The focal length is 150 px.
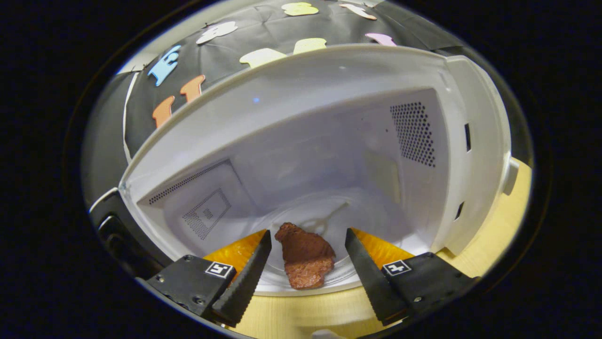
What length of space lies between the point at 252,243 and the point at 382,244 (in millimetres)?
107

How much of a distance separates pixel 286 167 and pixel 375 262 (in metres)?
0.34

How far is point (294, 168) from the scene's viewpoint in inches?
15.32

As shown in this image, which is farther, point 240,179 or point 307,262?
point 240,179

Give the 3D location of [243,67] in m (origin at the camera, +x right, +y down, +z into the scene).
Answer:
(-0.220, -0.436, 0.387)

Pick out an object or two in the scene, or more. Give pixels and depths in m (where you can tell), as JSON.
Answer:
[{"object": "turntable", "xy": [344, 222]}, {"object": "brown food", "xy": [304, 256], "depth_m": 0.171}]

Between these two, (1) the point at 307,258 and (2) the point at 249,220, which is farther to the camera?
(2) the point at 249,220

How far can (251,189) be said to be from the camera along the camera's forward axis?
386mm

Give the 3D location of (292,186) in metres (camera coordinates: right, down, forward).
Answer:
(-0.028, 0.040, 0.394)

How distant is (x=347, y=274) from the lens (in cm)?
12.9

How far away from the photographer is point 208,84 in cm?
37.1

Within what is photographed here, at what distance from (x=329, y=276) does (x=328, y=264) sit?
0.02m

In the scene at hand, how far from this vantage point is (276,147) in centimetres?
37.9

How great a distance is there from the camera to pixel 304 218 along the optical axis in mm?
273

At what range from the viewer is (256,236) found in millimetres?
124

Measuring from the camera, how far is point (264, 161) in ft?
1.27

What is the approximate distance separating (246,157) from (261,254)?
0.33 m

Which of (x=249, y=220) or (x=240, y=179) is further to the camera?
(x=240, y=179)
